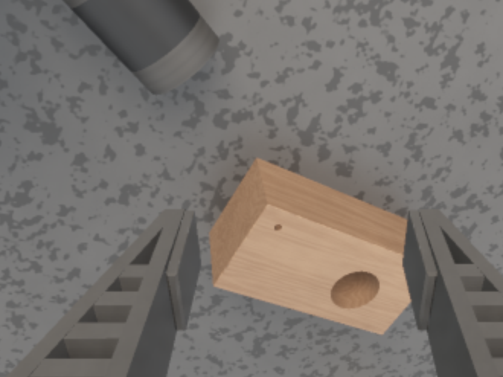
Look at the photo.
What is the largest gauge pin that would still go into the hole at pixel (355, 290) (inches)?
1.2
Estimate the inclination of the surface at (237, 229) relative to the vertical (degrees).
0
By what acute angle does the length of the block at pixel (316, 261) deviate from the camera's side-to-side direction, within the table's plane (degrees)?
29
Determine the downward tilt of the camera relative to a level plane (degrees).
54
